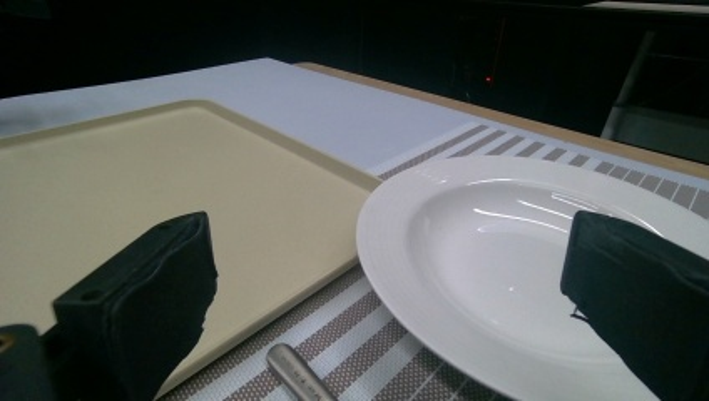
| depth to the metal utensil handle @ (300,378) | 6.4 inches |
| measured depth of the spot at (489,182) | 10.8 inches |
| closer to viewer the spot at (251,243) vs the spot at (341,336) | the spot at (341,336) |
